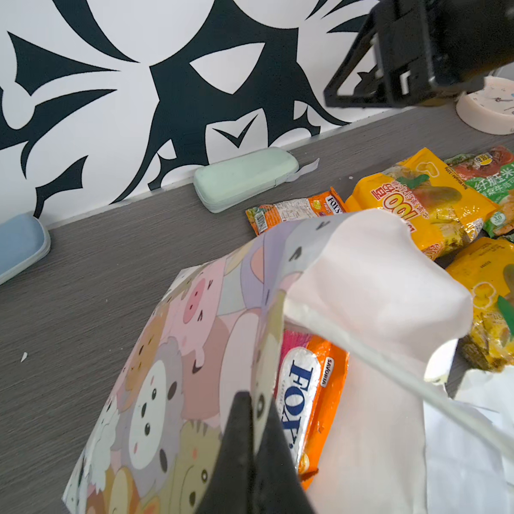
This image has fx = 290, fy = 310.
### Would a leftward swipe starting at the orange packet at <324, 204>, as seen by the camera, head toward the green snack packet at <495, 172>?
no

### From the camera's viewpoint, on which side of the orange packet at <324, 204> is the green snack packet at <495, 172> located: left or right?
right

